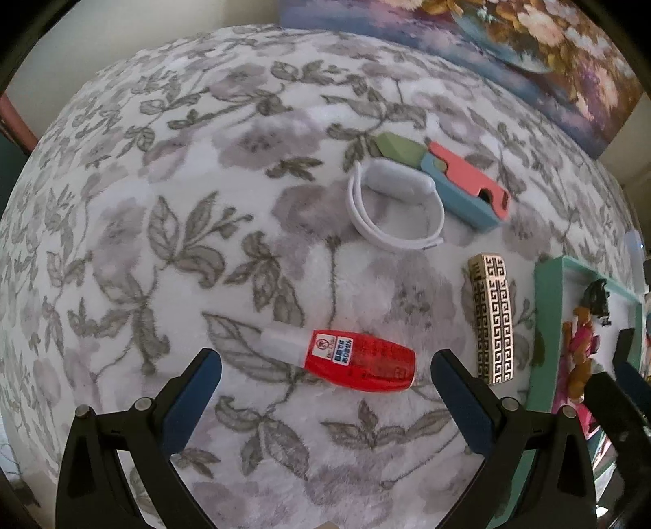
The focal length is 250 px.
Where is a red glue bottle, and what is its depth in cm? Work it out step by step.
Position in the image: (353, 360)
Endpoints: (332, 382), (343, 331)
Apparent span = √((343 - 332)² + (382 - 331)²) = 52 px
Real span ≈ 2.4 cm
Distance = focal length · real span / apparent span = 250 · 2.4 / 52 = 11.5 cm
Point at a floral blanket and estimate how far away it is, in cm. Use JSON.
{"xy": [175, 215], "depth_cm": 14.0}
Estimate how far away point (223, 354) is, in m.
0.12
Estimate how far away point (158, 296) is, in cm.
12.8
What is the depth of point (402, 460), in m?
0.11
